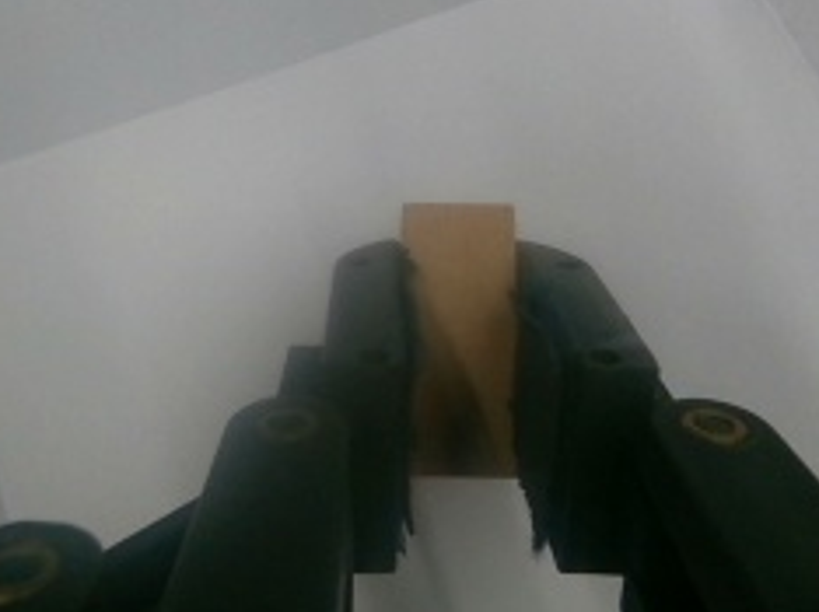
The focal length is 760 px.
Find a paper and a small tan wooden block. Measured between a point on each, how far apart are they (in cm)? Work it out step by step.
Paper: pixel (603, 99), depth ≈ 12.9 cm
Small tan wooden block: pixel (453, 236), depth ≈ 10.0 cm
Difference across the image ≈ 3.8 cm
Depth difference = 12.9 - 10.0 = 2.9 cm
Total distance = sqrt(difference across the image^2 + depth difference^2) = sqrt(3.8^2 + 2.9^2) = 4.8 cm
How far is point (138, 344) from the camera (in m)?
0.118
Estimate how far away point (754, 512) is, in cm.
6.2
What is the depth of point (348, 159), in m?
0.126
